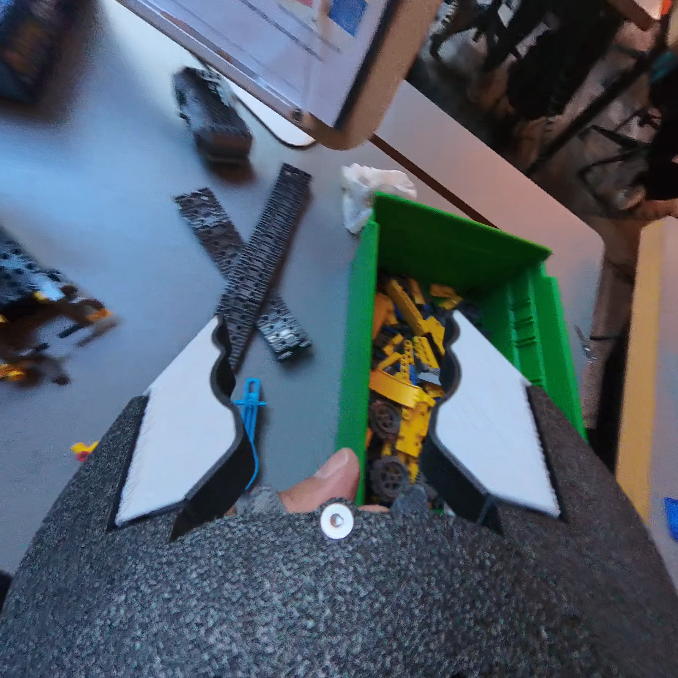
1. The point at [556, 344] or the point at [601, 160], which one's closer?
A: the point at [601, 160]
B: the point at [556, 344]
B
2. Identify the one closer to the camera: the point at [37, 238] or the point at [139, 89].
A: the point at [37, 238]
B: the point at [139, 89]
A
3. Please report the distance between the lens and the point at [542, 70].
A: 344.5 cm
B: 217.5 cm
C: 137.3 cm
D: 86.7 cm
C
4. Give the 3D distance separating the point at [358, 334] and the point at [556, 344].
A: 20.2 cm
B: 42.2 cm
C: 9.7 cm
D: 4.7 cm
A
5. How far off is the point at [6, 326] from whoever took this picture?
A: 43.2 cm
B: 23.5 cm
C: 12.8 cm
B
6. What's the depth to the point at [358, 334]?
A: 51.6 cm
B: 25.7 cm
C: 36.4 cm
B
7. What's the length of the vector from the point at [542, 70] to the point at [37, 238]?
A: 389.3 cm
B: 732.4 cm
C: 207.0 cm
C
